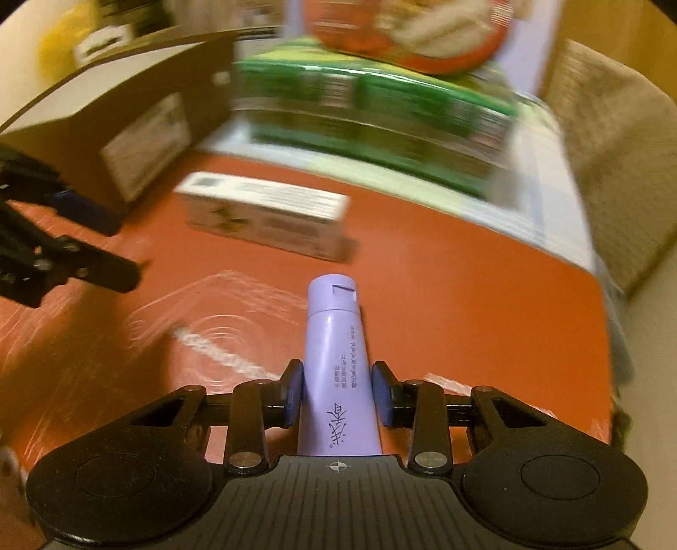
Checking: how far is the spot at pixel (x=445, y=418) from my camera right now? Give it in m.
0.074 m or so.

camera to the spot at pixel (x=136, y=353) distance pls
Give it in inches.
It's roughly 6.7 in from the lens.

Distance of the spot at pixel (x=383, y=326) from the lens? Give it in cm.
About 19.1 cm.

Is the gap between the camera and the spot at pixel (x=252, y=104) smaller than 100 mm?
No.

